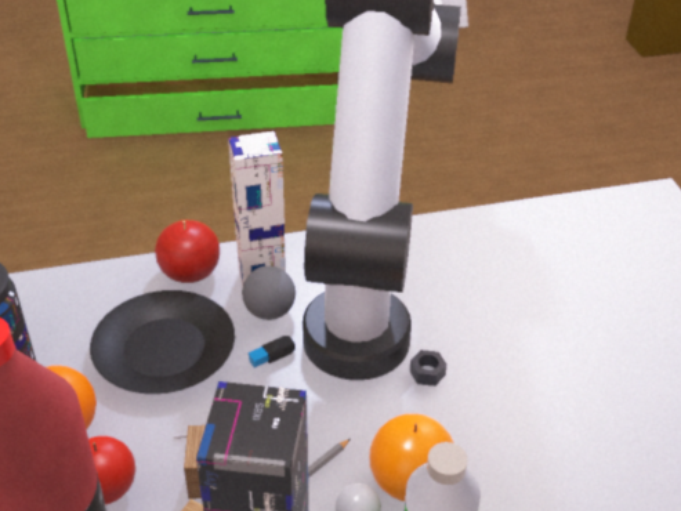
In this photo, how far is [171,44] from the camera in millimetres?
2772

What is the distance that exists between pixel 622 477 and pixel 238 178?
460 mm

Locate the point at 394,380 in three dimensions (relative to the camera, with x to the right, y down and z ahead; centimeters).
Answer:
(5.4, 12.5, 98.3)

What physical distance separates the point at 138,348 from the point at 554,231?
1.639ft

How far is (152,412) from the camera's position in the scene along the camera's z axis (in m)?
0.951

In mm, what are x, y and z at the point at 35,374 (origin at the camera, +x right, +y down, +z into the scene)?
(-192, 75, 626)

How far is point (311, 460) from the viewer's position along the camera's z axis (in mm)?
910

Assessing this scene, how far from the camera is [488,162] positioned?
9.281ft

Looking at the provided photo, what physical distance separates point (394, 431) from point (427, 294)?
10.09 inches

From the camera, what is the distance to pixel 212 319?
1029 millimetres

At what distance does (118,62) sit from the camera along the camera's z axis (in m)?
2.789

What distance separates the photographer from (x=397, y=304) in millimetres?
1015

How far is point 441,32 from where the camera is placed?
104.3 centimetres
